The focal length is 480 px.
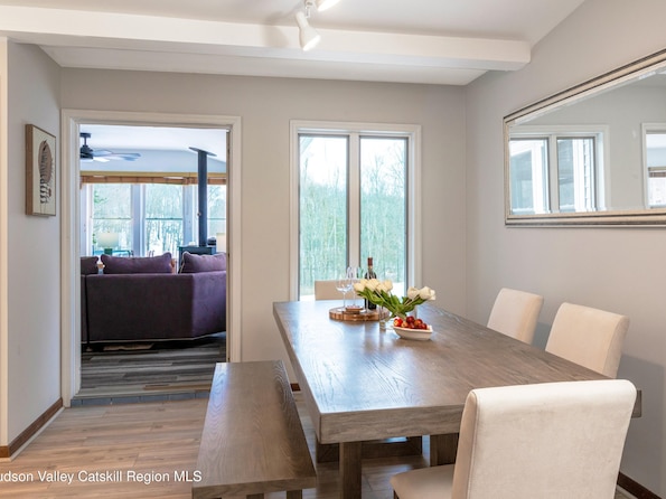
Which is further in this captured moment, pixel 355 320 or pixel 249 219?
pixel 249 219

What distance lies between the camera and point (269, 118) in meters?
3.75

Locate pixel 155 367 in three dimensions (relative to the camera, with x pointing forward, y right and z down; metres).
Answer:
(4.30, -1.59, 1.06)

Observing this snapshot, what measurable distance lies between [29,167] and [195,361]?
2.28m

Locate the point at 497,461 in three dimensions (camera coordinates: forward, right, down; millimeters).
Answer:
(1071, 372, 479)

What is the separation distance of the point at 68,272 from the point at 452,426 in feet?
10.4

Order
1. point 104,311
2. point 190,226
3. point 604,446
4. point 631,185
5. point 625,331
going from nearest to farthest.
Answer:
1. point 604,446
2. point 625,331
3. point 631,185
4. point 104,311
5. point 190,226

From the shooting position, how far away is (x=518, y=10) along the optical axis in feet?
8.83

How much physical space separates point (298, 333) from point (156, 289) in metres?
3.26

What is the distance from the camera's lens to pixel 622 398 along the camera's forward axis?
3.52 feet

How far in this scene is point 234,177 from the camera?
3690 mm

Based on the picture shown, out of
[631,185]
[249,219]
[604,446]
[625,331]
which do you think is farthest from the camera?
[249,219]

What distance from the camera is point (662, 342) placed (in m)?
2.09

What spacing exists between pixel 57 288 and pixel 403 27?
2920mm

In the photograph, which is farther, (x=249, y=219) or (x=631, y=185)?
(x=249, y=219)

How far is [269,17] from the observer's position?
2.75m

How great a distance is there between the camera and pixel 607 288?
2.42 meters

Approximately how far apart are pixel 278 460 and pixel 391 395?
57 cm

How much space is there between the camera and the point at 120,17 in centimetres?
270

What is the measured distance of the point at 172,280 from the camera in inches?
195

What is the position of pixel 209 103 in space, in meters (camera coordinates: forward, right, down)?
(3.67, -0.94, -1.12)

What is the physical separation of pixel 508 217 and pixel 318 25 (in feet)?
5.92

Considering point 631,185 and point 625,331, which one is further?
point 631,185
